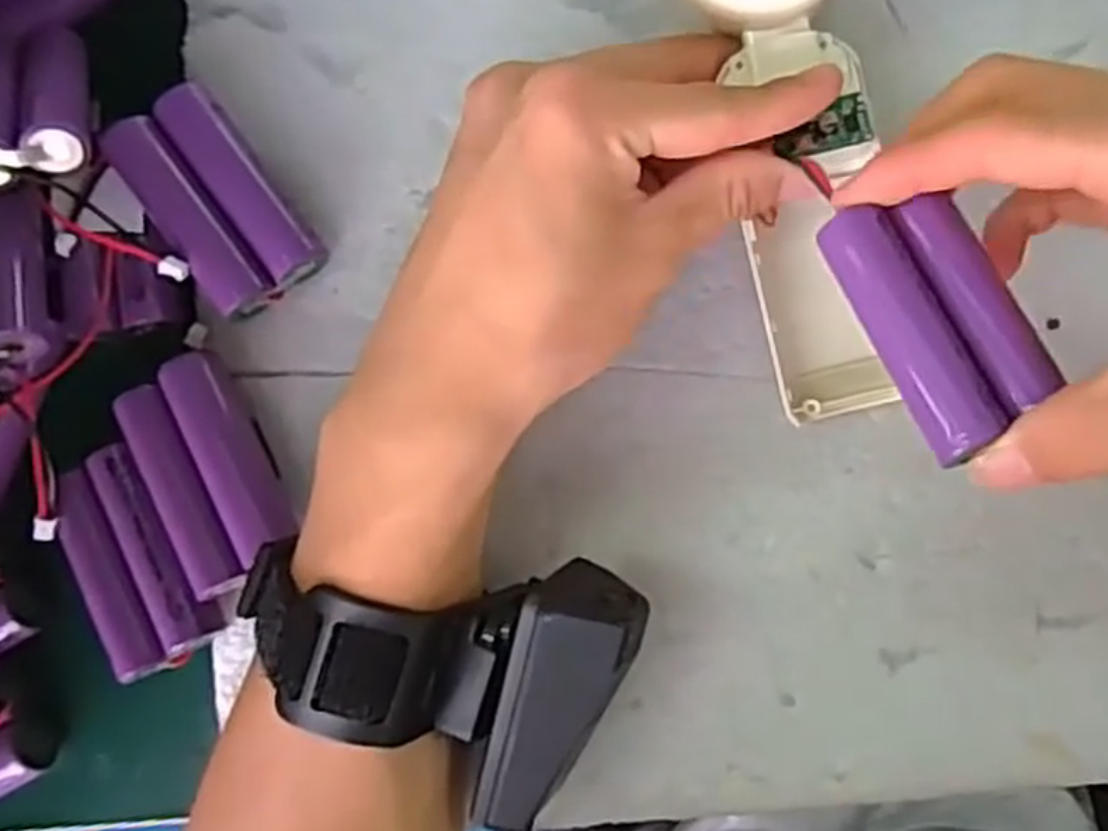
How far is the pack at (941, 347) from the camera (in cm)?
23.7
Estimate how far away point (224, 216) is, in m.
0.30
